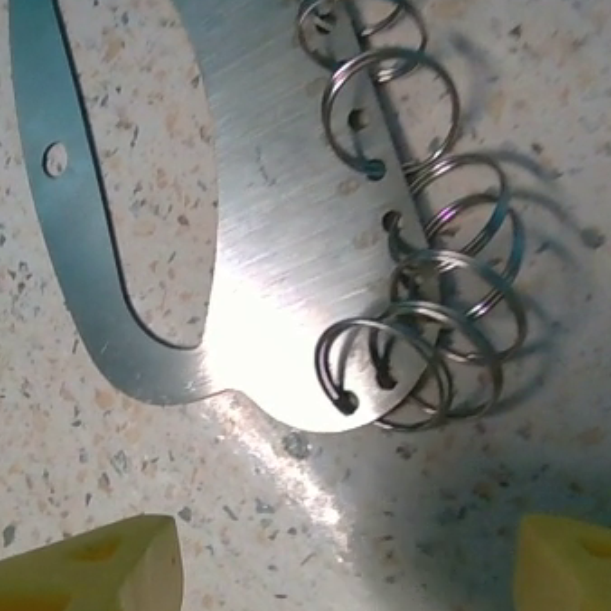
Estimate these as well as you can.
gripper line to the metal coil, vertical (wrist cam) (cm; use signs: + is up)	1.5
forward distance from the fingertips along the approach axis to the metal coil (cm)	3.7
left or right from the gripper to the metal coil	right
